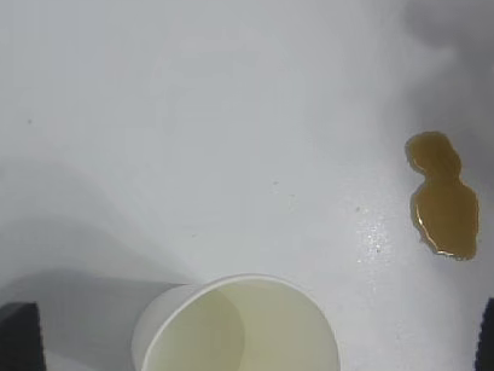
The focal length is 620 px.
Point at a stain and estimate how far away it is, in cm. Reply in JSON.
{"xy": [443, 207], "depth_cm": 31.7}
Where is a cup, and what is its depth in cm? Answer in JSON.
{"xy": [237, 364], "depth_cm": 27.4}
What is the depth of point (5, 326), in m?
0.107
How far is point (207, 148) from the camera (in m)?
0.279
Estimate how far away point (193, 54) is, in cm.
27.9
